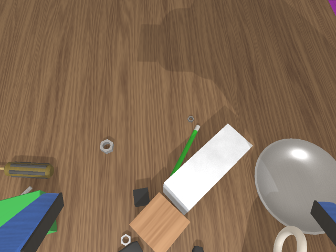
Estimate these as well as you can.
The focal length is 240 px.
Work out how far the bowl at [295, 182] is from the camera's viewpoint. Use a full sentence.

The bowl at [295, 182] lies at roughly 383 mm from the camera.

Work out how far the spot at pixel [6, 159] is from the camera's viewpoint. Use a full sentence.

The spot at pixel [6, 159] lies at roughly 383 mm from the camera.

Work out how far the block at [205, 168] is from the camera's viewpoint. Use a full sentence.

The block at [205, 168] lies at roughly 325 mm from the camera.

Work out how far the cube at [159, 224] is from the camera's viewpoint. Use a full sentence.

The cube at [159, 224] lies at roughly 302 mm from the camera.

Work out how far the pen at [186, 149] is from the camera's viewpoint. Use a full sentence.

The pen at [186, 149] lies at roughly 394 mm from the camera.

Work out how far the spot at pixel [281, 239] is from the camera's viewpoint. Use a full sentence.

The spot at pixel [281, 239] lies at roughly 318 mm from the camera.

